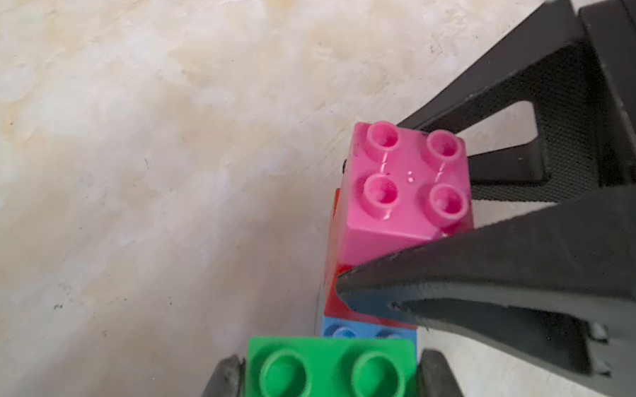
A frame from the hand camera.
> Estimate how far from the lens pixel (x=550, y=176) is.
Roughly 149 millimetres from the viewpoint.
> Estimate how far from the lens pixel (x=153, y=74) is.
Roughly 293 millimetres from the viewpoint.
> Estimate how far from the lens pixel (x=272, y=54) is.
Roughly 313 millimetres from the viewpoint.
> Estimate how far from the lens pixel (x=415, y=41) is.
Roughly 336 millimetres from the viewpoint.
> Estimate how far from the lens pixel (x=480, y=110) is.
Roughly 130 millimetres from the viewpoint.
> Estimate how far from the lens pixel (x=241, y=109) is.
Roughly 286 millimetres from the viewpoint.
